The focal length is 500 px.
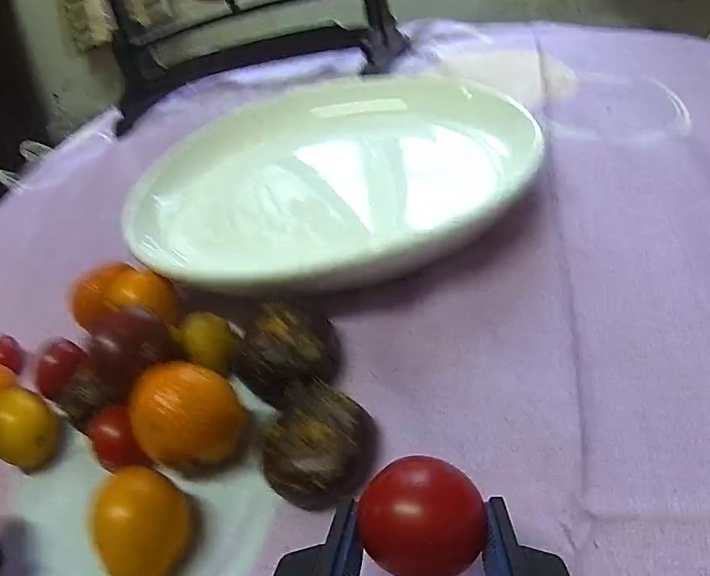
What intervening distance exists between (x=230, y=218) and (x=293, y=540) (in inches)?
8.35

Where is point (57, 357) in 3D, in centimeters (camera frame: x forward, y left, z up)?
(22.2, 15.4, -2.8)

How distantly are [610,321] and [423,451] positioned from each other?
0.097m

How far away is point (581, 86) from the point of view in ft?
1.233

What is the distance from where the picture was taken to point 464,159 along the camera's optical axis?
1.005 feet

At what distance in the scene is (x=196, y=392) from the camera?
6.45 inches

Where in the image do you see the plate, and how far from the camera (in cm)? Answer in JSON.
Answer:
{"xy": [338, 182], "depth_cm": 31.5}

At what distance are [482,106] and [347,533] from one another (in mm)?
306

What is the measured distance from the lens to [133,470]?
150 mm

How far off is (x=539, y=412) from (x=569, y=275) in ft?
0.255

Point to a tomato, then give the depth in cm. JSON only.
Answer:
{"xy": [420, 519], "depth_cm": 9.4}

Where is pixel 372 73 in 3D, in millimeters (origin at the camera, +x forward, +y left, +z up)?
(478, -11, 221)

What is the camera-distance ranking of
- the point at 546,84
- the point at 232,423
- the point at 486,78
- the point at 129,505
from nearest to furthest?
the point at 129,505 → the point at 232,423 → the point at 546,84 → the point at 486,78

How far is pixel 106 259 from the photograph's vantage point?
1.079 ft

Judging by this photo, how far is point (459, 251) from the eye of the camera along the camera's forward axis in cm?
24.3

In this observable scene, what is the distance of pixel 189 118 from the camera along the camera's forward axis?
1.694 feet

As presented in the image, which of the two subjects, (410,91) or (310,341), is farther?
(410,91)

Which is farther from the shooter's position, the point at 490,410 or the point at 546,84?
the point at 546,84

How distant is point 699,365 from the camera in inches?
6.29
